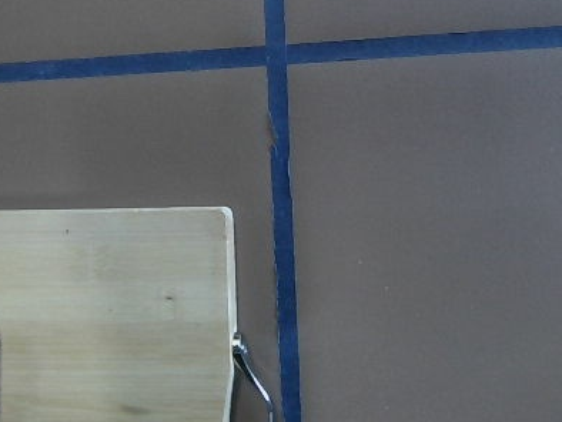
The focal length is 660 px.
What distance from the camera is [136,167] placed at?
0.341 metres

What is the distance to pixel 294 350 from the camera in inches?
13.22

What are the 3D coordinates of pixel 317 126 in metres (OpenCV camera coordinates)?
(0.018, -0.042, 0.327)

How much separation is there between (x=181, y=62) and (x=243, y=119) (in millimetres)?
43

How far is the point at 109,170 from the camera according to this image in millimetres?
343

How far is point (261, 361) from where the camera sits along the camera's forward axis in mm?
338

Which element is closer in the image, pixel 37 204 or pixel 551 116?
pixel 551 116

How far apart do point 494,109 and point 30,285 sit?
0.247 metres

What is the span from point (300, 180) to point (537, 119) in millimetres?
119

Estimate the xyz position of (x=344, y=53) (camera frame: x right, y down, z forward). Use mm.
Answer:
(32, -78, 323)

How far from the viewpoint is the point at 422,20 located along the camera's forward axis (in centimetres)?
31.6

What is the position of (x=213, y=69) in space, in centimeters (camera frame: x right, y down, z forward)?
(-3.4, -7.2, 33.3)

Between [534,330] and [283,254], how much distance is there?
0.127 m

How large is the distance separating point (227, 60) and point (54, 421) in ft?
0.662

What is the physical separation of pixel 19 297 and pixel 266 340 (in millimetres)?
127

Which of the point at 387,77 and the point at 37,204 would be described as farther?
the point at 37,204

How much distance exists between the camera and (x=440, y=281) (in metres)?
0.324

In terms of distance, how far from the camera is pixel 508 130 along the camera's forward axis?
31.4 centimetres

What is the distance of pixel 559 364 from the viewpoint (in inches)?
12.55

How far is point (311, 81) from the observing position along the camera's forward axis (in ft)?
1.070
